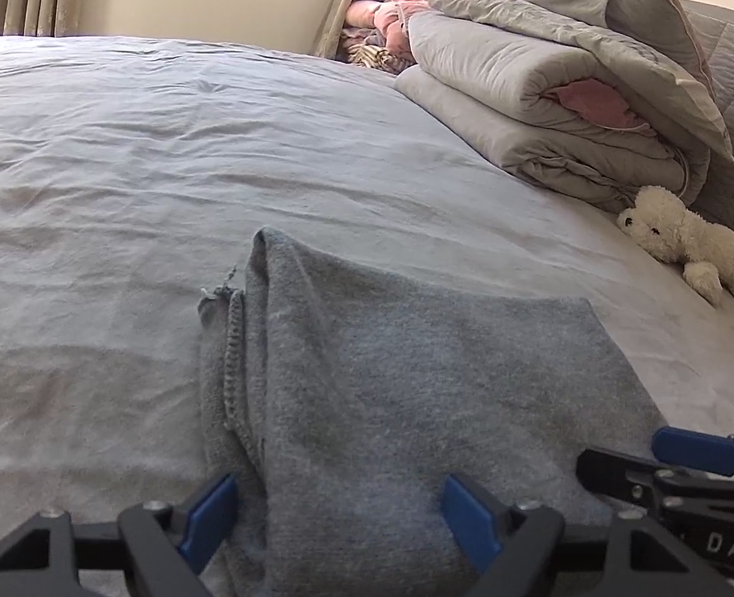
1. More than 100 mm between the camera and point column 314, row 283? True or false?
True
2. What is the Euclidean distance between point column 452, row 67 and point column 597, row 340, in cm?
The distance of point column 452, row 67 from point column 597, row 340 is about 75.1 cm.
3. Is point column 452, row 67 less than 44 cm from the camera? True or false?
False
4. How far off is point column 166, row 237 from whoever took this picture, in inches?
The distance from the camera to point column 166, row 237 is 10.9 in.
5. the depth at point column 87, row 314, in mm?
The distance between the lens and point column 87, row 314 is 203 mm.
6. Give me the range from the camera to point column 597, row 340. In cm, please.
Along the camera's viewing axis, point column 597, row 340 is 27.7 cm out.
